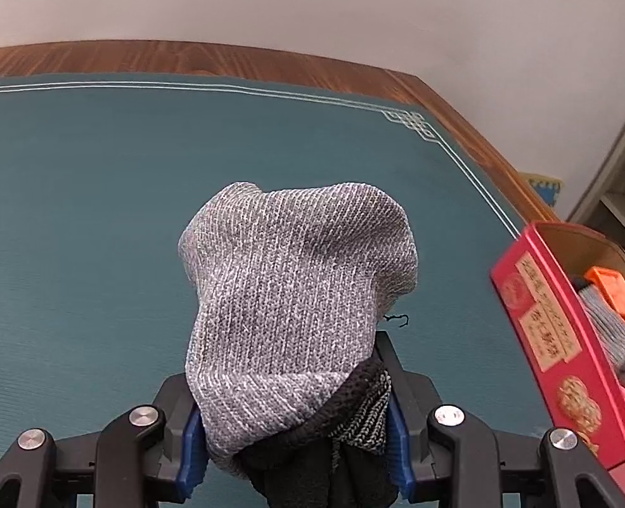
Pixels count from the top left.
- Figure out the depth difference between the green mat @ (38, 269) and the closer grey knit sock @ (293, 301)
In mm, please.
- Roughly 109 mm farther from the camera.
- Figure out the depth difference between the pink cardboard box @ (566, 364) and the closer point (146, 369)
In mm, please.
- Roughly 36 mm farther from the camera.
- Figure out the depth difference between point (583, 177) and the closer point (348, 213)
In mm, please.
- Roughly 1044 mm farther from the camera.
- Figure out the depth difference between point (538, 63) and the closer point (230, 393)
In mm, please.
- Roughly 689 mm farther from the camera.
- Would you say point (392, 366) is behind point (451, 477), depth-wise, from the camera's view?
- Yes
- How far would I have to move to get from the pink cardboard box @ (566, 364) to the grey knit sock @ (293, 301) in a straight line in mm?
- It comes to 231 mm.
